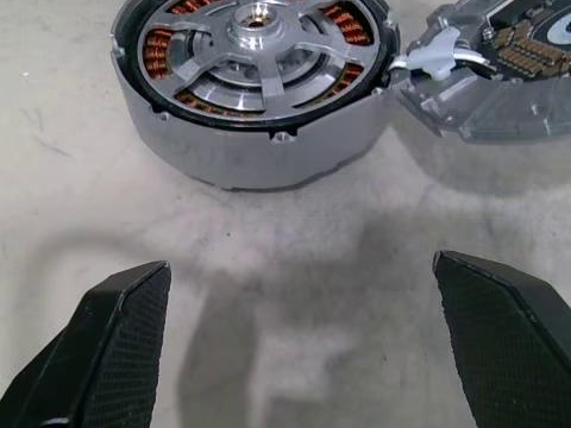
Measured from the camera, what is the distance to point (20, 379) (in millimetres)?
60

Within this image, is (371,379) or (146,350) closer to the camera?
(146,350)

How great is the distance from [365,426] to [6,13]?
22.2 centimetres

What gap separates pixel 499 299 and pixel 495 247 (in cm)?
7.2

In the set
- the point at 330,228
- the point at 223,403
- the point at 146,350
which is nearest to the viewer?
the point at 146,350

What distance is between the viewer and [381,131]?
6.48 inches

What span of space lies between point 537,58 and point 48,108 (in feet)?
0.54

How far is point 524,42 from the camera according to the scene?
0.468 feet

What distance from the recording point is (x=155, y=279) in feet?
0.29

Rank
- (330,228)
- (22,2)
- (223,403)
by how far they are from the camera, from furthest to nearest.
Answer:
(22,2)
(330,228)
(223,403)

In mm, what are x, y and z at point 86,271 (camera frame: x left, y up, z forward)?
(60, -18, 138)

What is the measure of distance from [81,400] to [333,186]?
112 mm

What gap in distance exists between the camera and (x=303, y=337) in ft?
0.42

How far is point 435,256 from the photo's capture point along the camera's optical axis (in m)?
0.10

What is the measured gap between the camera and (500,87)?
126 mm

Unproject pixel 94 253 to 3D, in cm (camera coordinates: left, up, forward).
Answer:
(5.9, -1.2, 14.1)

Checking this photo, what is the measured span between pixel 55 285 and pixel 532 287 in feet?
0.41

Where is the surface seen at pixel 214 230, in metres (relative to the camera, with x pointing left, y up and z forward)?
(0.022, -0.005, 0.147)

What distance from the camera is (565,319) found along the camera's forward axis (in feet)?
0.23

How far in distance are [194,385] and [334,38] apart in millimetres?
114

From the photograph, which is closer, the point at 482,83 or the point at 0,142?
the point at 482,83

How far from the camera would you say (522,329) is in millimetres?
71

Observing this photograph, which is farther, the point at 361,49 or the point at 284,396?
the point at 361,49
